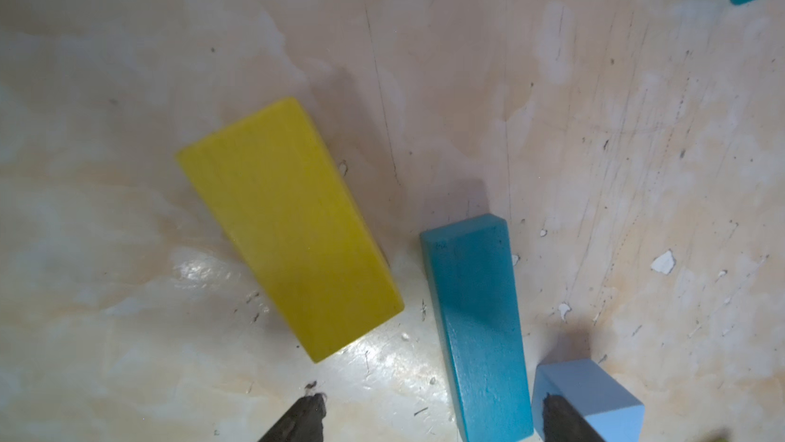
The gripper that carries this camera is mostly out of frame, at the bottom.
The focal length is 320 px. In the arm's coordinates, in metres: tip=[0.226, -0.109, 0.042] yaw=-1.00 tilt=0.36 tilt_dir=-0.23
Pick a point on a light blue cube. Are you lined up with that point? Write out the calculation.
Light blue cube: pixel (602, 407)
Going straight down, the gripper lands at: (405, 353)
Offset right in the image ~ 0.072 m
Offset up in the image ~ -0.017 m
Image right, in the arm's axes = (cos(yaw), sin(yaw)) = (cos(-1.00), sin(-1.00)) = (0.540, -0.841)
Image up, in the arm's axes = (-sin(yaw), cos(yaw)) = (0.841, 0.540)
Move = offset right * image right + offset up * image up = 0.072 * (0.540, -0.841) + (-0.017) * (0.841, 0.540) = (0.025, -0.070) m
New position = tip + move = (0.226, -0.109) + (0.025, -0.070) = (0.251, -0.179) m
Length of the move = sqrt(0.025**2 + (-0.070)**2) = 0.074 m
Lined up (within 0.02 m)? 0.074 >= 0.02, so no
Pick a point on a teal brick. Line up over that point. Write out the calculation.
Teal brick: pixel (479, 338)
Going straight down, the gripper lands at: (405, 353)
Offset right in the image ~ 0.025 m
Offset up in the image ~ 0.011 m
Image right, in the arm's axes = (cos(yaw), sin(yaw)) = (cos(-1.00), sin(-1.00)) = (0.540, -0.841)
Image up, in the arm's axes = (-sin(yaw), cos(yaw)) = (0.841, 0.540)
Move = offset right * image right + offset up * image up = 0.025 * (0.540, -0.841) + 0.011 * (0.841, 0.540) = (0.023, -0.015) m
New position = tip + move = (0.226, -0.109) + (0.023, -0.015) = (0.249, -0.124) m
Length of the move = sqrt(0.023**2 + (-0.015)**2) = 0.027 m
Already lined up (within 0.02 m)? 0.027 >= 0.02, so no
